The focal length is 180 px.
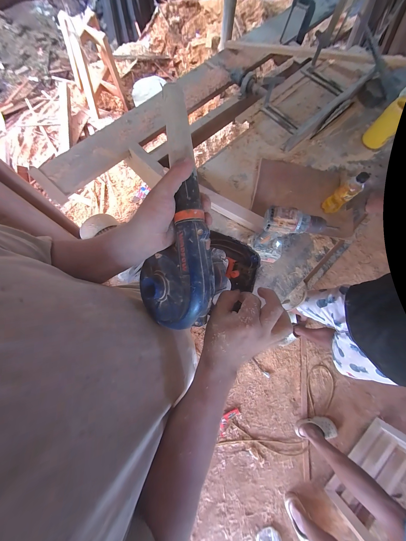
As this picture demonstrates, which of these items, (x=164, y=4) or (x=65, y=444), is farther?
(x=164, y=4)

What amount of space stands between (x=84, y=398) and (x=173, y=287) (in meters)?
0.162

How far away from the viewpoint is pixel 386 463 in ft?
3.207

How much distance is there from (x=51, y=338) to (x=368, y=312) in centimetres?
82.0

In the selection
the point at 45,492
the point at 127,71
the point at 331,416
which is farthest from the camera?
the point at 127,71

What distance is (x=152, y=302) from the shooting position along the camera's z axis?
0.318 meters

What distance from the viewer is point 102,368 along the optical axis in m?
0.198

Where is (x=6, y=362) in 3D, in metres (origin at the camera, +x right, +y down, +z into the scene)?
(-0.144, 0.068, 0.133)

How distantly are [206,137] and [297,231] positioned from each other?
89.1 centimetres

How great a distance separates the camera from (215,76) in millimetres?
1048

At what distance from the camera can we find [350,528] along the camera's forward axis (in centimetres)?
95.3

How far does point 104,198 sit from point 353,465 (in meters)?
2.273

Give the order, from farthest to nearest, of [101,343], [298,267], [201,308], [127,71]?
[127,71] > [298,267] > [201,308] > [101,343]

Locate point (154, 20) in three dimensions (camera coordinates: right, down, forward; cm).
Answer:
(-43.7, -225.5, 163.0)

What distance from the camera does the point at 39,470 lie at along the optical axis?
125 millimetres

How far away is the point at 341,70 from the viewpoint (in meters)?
0.916

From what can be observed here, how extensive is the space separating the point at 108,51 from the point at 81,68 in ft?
1.284

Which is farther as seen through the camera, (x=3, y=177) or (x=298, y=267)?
(x=3, y=177)

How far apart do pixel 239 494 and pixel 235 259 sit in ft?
4.858

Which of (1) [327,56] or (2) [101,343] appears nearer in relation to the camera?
(2) [101,343]

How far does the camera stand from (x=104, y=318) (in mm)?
224

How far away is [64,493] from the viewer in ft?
0.426

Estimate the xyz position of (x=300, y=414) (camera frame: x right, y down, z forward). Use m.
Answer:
(0.623, 0.920, 1.153)
